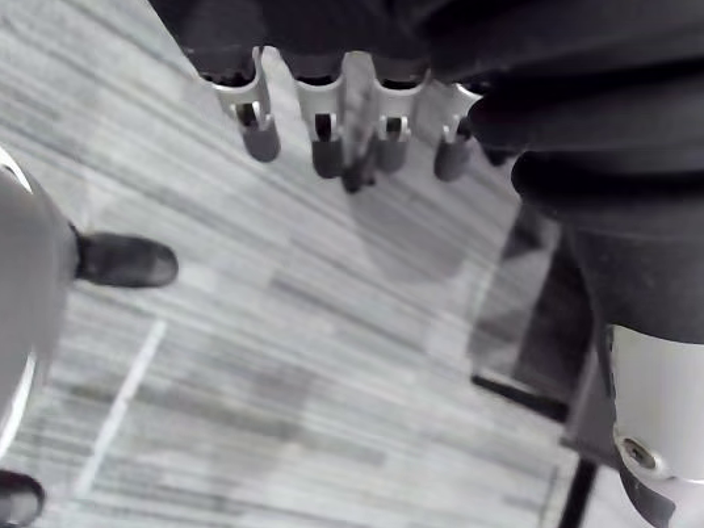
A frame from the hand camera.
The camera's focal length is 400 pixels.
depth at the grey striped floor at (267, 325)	639 millimeters
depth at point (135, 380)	557 millimeters
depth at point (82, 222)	527 millimeters
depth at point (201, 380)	595 millimeters
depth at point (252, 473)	628 millimeters
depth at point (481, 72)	64 millimeters
